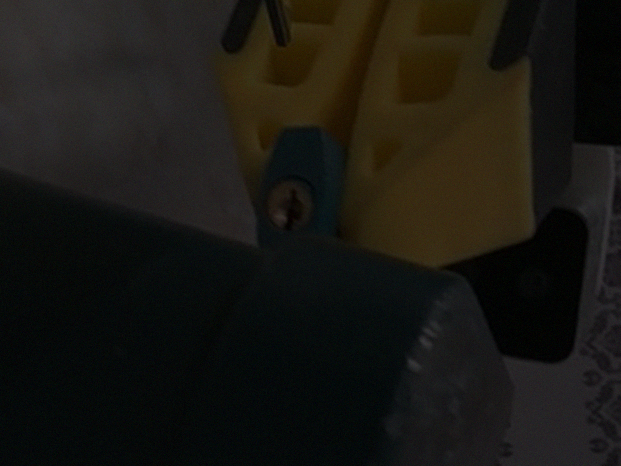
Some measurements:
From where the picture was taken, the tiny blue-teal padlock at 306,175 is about 137 mm away.
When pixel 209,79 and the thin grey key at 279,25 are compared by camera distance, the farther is pixel 209,79.
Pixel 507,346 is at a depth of 230 mm.
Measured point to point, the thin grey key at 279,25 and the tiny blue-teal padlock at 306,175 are 31 mm apart.
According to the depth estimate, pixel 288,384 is 68 mm from the camera.
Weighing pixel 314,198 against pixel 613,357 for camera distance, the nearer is pixel 314,198.
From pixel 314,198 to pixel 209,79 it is 276 mm.
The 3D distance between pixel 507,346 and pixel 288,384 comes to 171 mm.
